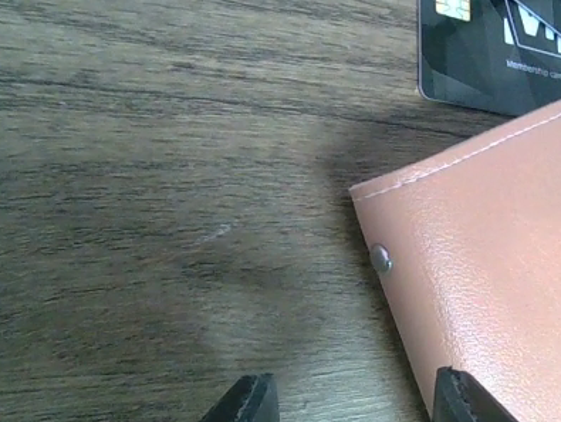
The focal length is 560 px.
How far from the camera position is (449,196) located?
0.360 ft

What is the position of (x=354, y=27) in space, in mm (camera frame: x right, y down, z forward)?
(17, -43, 129)

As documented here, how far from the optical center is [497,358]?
0.363 feet

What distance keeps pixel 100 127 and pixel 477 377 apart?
0.088m

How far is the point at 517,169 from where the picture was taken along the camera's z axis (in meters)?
0.116

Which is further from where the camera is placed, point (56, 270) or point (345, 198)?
point (345, 198)

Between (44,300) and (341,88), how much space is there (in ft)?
0.242

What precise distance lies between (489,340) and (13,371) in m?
0.088

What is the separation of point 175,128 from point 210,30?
0.022 m

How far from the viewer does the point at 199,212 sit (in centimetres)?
11.3

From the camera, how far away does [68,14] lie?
0.354 ft

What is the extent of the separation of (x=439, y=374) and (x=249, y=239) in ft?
0.154

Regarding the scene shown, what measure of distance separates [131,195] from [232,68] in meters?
0.033

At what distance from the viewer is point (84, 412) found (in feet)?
0.337

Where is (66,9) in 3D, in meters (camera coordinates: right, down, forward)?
(-0.039, -0.037, 0.108)

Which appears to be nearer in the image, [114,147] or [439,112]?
[114,147]

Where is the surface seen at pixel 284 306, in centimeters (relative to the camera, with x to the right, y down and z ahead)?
(0.1, 2.0, 11.7)

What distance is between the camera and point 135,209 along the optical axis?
109 mm

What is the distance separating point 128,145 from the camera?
0.359 feet

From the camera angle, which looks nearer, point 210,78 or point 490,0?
point 210,78

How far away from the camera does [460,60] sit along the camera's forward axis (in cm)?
13.8
